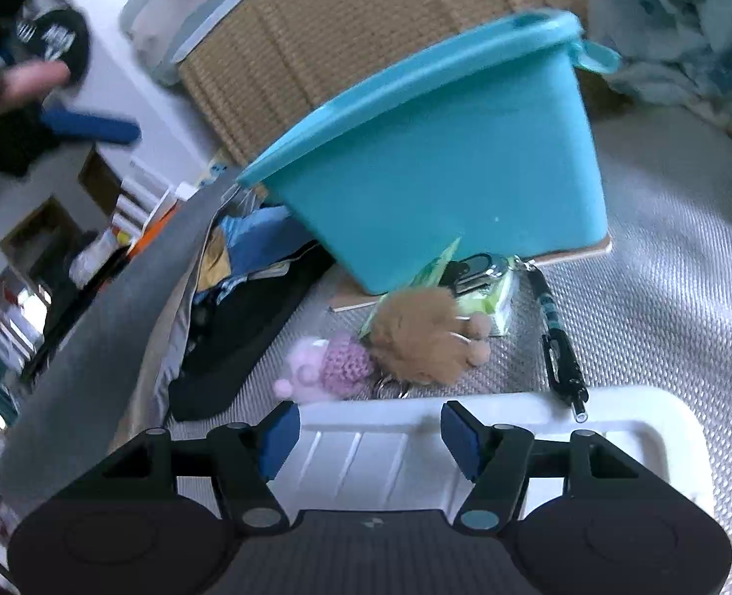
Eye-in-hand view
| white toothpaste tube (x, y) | white toothpaste tube not found |
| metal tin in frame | false |
| white tray position in the image | (418, 460) |
